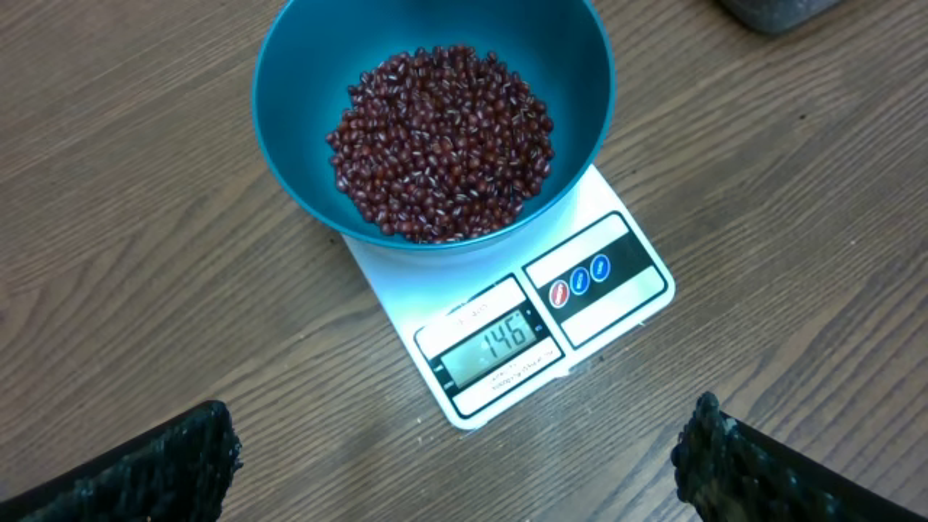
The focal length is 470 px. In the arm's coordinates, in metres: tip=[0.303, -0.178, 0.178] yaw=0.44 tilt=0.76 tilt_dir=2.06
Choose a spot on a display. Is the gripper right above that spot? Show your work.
Display: pixel (508, 335)
Spot straight below the gripper: (476, 415)
Gap right in the picture: about 0.018 m
Gap up in the picture: about 0.043 m
Picture right, in the arm's axes = (cos(yaw), sin(yaw)) = (cos(0.44), sin(0.44)) = (0.905, 0.426)
Picture up, in the arm's axes = (-sin(yaw), cos(yaw)) = (-0.426, 0.905)
Move = gap right * picture right + gap up * picture up = 0.018 * (0.905, 0.426) + 0.043 * (-0.426, 0.905) = (-0.002, 0.047) m
Target = tip + move = (0.303, -0.178) + (-0.002, 0.047) = (0.301, -0.131) m
Distance to move = sqrt((-0.002)^2 + 0.047^2) = 0.047 m
Lined up (within 0.02 m)? 0.047 >= 0.02, so no
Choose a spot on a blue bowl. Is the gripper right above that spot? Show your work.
Blue bowl: pixel (329, 41)
Spot straight below the gripper: (476, 415)
Gap right in the picture: about -0.080 m
Gap up in the picture: about 0.192 m
Picture right, in the arm's axes = (cos(yaw), sin(yaw)) = (cos(0.44), sin(0.44)) = (0.905, 0.426)
Picture up, in the arm's axes = (-sin(yaw), cos(yaw)) = (-0.426, 0.905)
Move = gap right * picture right + gap up * picture up = -0.080 * (0.905, 0.426) + 0.192 * (-0.426, 0.905) = (-0.154, 0.140) m
Target = tip + move = (0.303, -0.178) + (-0.154, 0.140) = (0.149, -0.038) m
Distance to move = sqrt((-0.154)^2 + 0.140^2) = 0.208 m
Lined up (within 0.02 m)? 0.208 >= 0.02, so no
